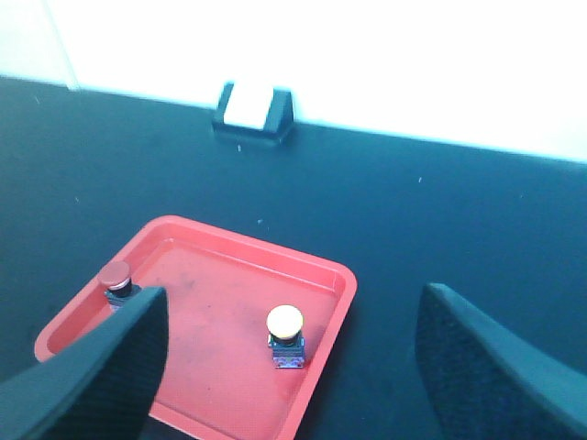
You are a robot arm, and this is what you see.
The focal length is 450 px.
Prompt: Compared with the point at (340,207), is the point at (382,396) closer to the camera? (Y/N)
Response: Y.

Prompt: How long would a straight line from the point at (54,358) to the point at (382,396) be, in cm?
Response: ~46 centimeters.

Prompt: Please determine how far apart the point at (242,389) and the point at (340,207) are. (Unit: cm)
Response: ~33 centimeters.

Prompt: How much larger is the depth of the point at (242,389) than that of the point at (135,364), in cm?
Response: ~40 centimeters.

Prompt: What depth would a depth sensor at the camera report for the point at (426,240), in cm?
Response: ~66 centimeters.

Prompt: depth from camera for the point at (160,159)
(Unit: cm)
Response: ~87 centimeters.

Prompt: From the camera, how far is the point at (54,358), in cm?
Response: ~8 centimeters.

